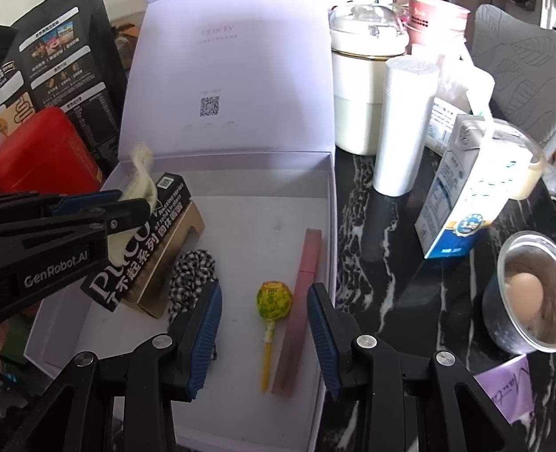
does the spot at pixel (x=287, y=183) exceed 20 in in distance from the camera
No.

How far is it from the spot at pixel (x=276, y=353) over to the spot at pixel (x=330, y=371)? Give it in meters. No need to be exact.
That's roughly 0.11 m.

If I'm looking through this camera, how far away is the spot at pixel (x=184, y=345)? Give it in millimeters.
77 mm from the camera.

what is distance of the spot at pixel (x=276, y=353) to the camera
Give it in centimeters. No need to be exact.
Looks like 18 cm.

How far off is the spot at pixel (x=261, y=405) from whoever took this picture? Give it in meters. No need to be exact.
Roughly 0.16 m from the viewpoint.

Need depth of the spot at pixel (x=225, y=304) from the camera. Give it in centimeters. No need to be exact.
Around 21 cm.

